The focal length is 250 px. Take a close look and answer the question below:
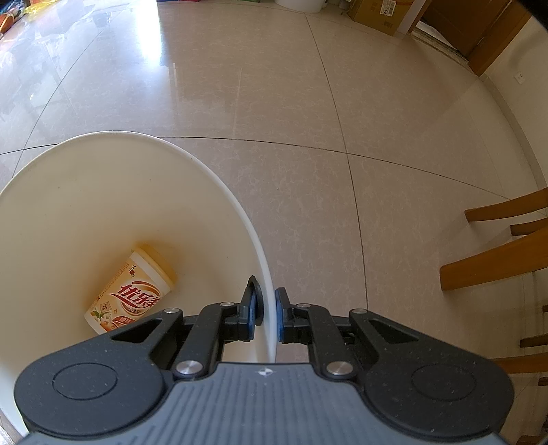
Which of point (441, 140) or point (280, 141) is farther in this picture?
point (441, 140)

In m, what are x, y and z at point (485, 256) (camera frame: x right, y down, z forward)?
(0.407, 0.040, 0.346)

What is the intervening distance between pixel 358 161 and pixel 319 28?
649 millimetres

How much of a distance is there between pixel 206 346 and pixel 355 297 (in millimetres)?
390

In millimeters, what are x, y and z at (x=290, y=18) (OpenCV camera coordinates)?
(89, -813, 700)

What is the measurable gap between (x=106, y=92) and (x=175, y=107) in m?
0.209

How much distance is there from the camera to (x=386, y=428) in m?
0.036

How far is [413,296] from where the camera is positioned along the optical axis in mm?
433

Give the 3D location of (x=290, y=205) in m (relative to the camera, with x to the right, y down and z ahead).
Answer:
(0.040, -0.051, 0.439)

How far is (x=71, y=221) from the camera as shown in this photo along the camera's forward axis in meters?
0.174

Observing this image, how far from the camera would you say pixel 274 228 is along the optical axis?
421mm

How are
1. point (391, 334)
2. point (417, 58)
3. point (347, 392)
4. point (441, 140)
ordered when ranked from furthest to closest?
point (417, 58) > point (441, 140) > point (391, 334) > point (347, 392)

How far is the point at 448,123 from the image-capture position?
67.1cm

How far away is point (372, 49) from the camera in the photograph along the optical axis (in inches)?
28.80

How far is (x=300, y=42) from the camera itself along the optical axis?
0.637 meters

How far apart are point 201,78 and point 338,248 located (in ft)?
1.597

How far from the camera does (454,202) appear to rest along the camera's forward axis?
543 mm

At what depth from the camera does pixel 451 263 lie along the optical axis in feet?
1.574

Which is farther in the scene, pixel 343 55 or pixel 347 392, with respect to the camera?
pixel 343 55

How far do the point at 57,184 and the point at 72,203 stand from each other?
26 mm

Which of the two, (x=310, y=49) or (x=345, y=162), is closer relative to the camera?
(x=345, y=162)

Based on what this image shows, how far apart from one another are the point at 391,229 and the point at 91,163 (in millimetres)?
494

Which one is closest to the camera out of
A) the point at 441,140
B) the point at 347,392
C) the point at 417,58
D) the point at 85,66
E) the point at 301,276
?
the point at 347,392
